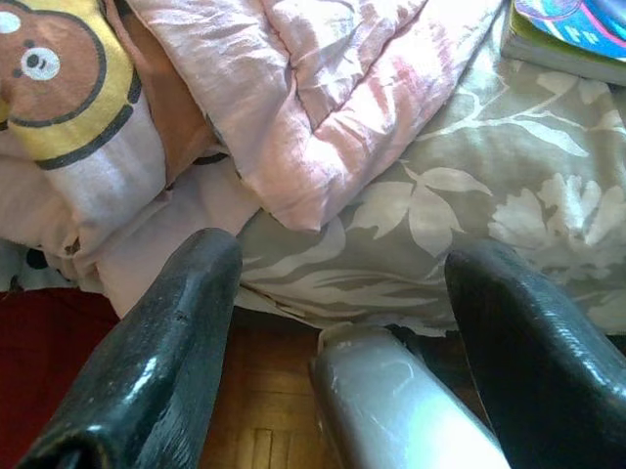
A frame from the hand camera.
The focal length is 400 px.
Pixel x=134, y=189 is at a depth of 0.186 m.
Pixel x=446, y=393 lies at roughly 0.191 m from the camera.
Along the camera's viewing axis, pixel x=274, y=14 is 0.188 m out.
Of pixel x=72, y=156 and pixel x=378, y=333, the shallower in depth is pixel x=72, y=156.
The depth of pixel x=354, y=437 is 0.178 m.
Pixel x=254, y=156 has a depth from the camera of 0.206 m.
